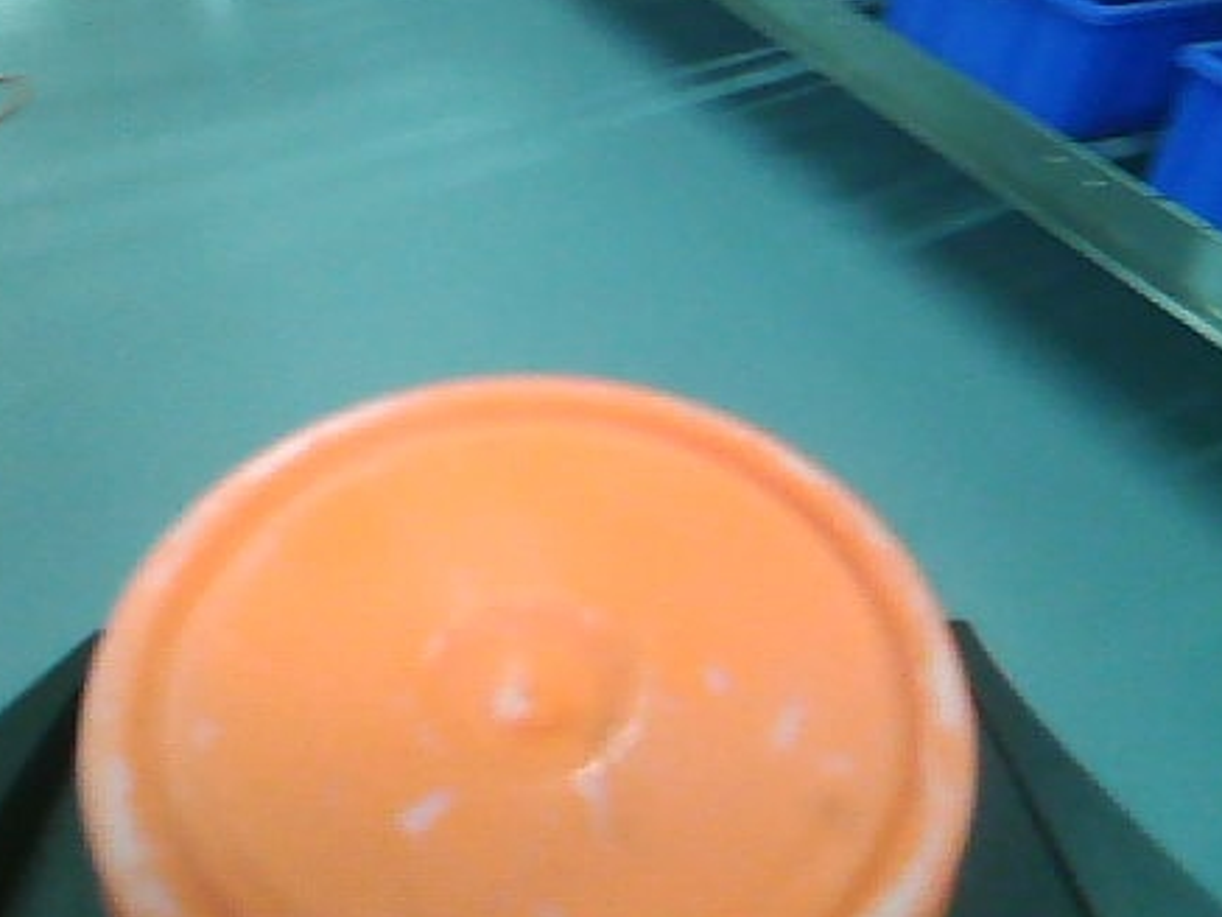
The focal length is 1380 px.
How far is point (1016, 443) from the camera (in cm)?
168.5
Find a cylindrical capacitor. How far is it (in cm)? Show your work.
Location: (524, 694)
Edge pixels: (82, 715), (971, 715)
Size in pixels = 971 − 82 = 889 px
Real size ≈ 6.3 cm
Distance from the camera = focal length × real size ÷ size in pixels = 1380 × 6.3 ÷ 889 = 9.8 cm
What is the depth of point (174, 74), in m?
2.384
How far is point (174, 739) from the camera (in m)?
0.100
